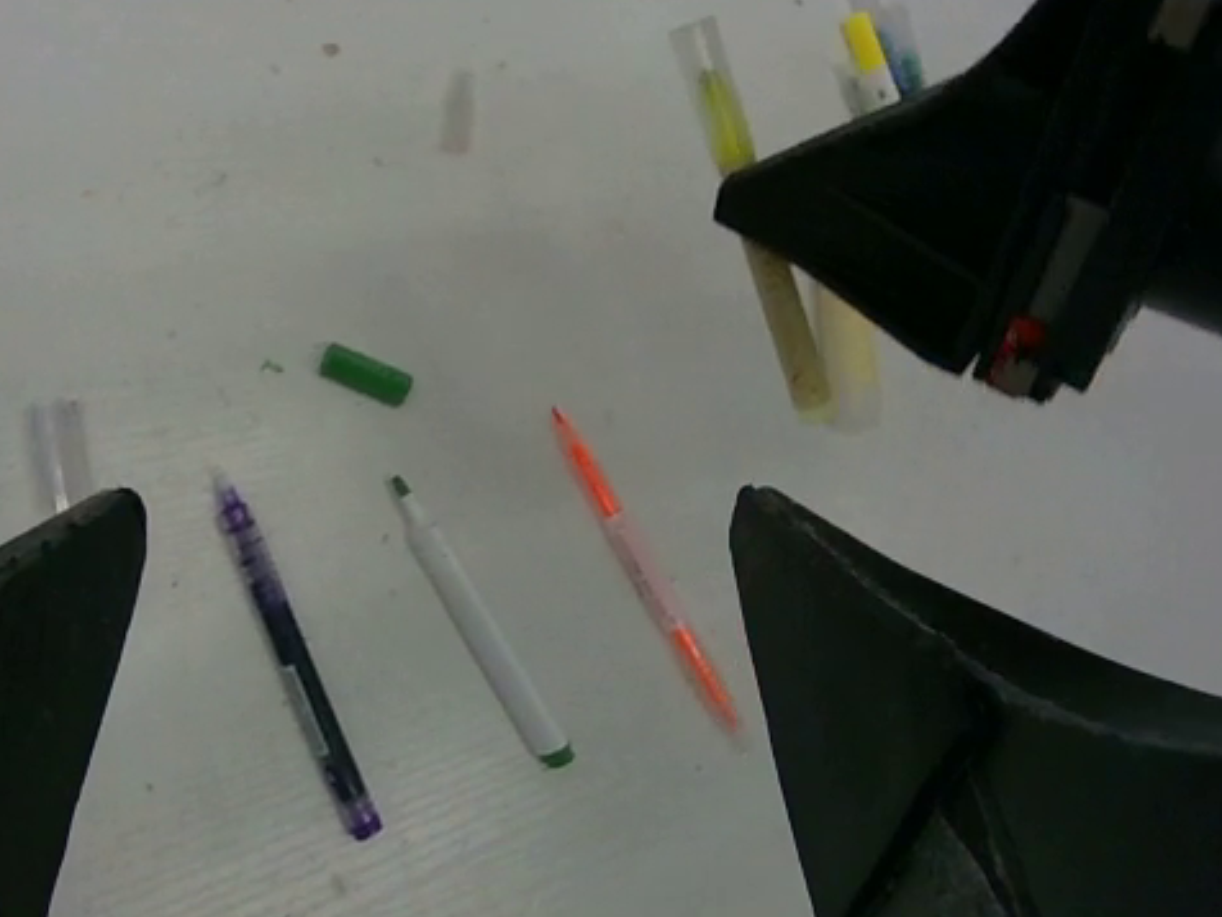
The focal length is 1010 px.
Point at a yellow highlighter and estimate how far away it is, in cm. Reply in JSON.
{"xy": [699, 47], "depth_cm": 45.5}
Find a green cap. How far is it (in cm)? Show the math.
Position in the image: (368, 376)
Edges: (321, 356), (407, 392)
Span in the image = sqrt((407 - 321)^2 + (392 - 356)^2) = 93 px
True span: about 3.1 cm
Distance = focal length * true span / span in the image = 1010 * 3.1 / 93 = 33.7 cm
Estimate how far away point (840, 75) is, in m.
0.491
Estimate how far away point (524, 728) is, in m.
0.337
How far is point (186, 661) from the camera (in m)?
0.302
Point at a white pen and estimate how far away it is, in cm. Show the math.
Position in the image: (465, 607)
Edges: (393, 492), (561, 766)
Span in the image = sqrt((561 - 393)^2 + (766 - 492)^2) = 321 px
True span: about 10.8 cm
Distance = focal length * true span / span in the image = 1010 * 10.8 / 321 = 34.0 cm
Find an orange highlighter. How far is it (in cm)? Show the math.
Position in the image: (653, 586)
Edges: (552, 422), (739, 729)
Span in the image = sqrt((739 - 552)^2 + (729 - 422)^2) = 359 px
True span: about 13.4 cm
Distance = focal length * true span / span in the image = 1010 * 13.4 / 359 = 37.7 cm
